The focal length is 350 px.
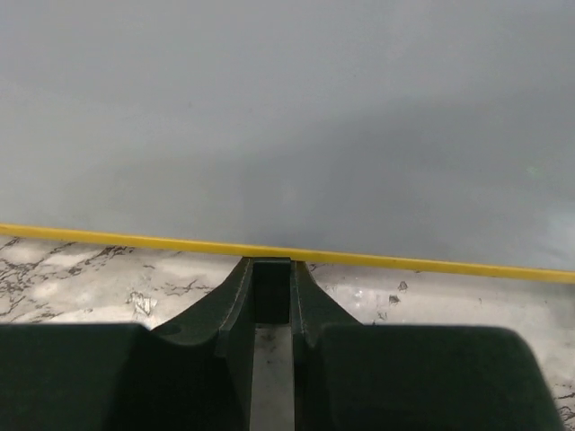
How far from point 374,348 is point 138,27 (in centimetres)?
14.0

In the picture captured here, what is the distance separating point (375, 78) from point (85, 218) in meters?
0.13

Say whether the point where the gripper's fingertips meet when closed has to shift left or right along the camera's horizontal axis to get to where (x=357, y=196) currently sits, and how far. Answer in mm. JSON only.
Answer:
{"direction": "right", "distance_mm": 35}

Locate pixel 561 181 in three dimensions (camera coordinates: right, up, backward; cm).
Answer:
(11.4, 1.6, -14.6)

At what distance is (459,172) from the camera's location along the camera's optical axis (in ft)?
0.48

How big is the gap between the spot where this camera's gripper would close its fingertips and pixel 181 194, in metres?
0.05

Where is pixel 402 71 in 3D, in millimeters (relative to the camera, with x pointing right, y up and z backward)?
(41, 55, -129)

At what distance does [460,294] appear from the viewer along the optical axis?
158mm

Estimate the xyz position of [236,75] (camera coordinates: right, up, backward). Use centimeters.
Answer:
(-2.0, 5.4, -13.2)

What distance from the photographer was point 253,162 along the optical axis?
146 millimetres

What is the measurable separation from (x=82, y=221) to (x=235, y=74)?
93 millimetres

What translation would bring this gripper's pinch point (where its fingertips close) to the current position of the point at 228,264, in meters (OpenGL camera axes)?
(-0.020, -0.001, -0.004)

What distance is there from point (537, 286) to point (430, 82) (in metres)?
0.11

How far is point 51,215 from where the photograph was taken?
0.15 metres

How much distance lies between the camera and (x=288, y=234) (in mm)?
156

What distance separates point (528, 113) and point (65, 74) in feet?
0.59

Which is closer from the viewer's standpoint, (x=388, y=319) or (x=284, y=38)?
(x=284, y=38)

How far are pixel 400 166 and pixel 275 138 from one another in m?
0.05

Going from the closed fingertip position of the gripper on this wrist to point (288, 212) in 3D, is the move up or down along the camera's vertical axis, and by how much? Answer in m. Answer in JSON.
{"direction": "up", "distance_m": 0.022}

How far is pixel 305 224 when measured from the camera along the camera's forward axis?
0.15 meters

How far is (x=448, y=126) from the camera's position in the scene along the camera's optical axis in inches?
5.45

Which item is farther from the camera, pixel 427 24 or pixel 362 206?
pixel 362 206

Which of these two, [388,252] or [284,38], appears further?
[388,252]

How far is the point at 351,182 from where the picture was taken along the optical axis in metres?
0.15

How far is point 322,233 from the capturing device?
15.6cm
